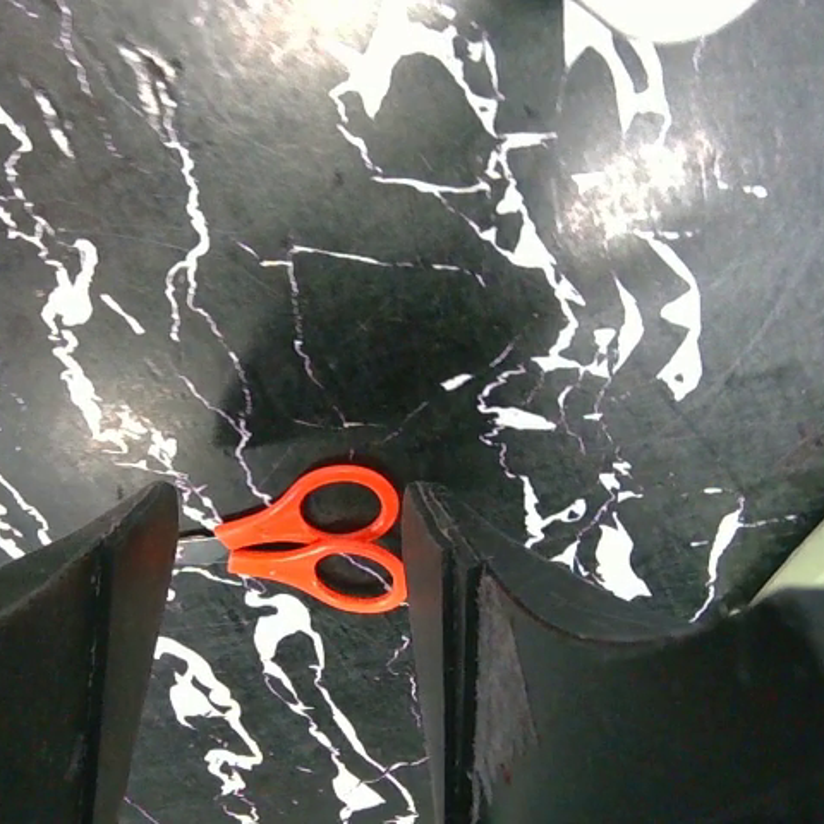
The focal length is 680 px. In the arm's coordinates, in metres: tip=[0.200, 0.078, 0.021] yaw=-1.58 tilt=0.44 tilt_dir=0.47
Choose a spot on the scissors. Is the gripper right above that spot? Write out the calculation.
Scissors: at (280, 524)
Spot straight below the gripper: (300, 466)
Error right in the image ≈ -0.005 m
Error up in the image ≈ -0.016 m
Image right, in the arm's axes = (cos(yaw), sin(yaw)) = (cos(-1.58), sin(-1.58)) = (-0.009, -1.000)
Image up, in the arm's axes = (-sin(yaw), cos(yaw)) = (1.000, -0.009)
Move = error right · image right + error up · image up = -0.005 · (-0.009, -1.000) + (-0.016) · (1.000, -0.009) = (-0.016, 0.005) m
Target = tip + move = (0.200, 0.078) + (-0.016, 0.005) = (0.184, 0.083) m
Distance to move = √((-0.016)² + 0.005²) = 0.017 m
Lined up (within 0.02 m)? 0.017 < 0.02, so yes
